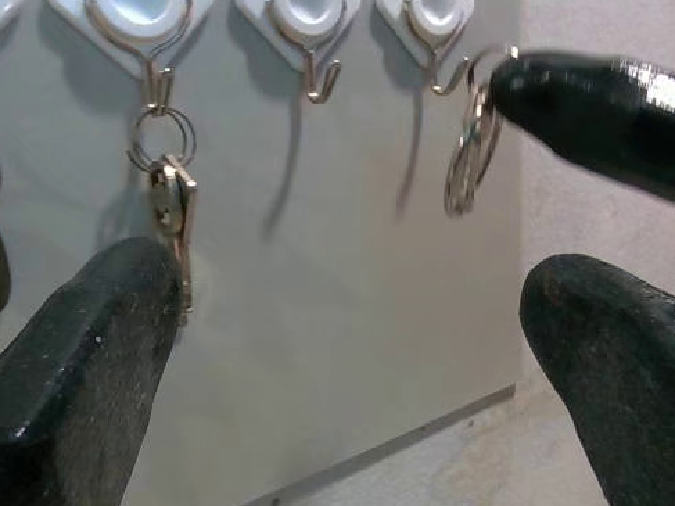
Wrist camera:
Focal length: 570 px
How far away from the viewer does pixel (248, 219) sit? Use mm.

Maybe 205 millimeters.

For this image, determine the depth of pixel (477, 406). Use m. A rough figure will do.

Roughly 0.30 meters.

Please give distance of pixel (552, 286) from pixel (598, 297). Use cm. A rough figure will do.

My estimate is 1 centimeter.

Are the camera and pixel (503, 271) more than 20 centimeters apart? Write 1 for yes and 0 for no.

1

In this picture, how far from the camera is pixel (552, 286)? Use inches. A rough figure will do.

Maybe 4 inches.

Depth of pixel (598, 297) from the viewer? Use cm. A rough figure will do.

Around 8 centimeters.

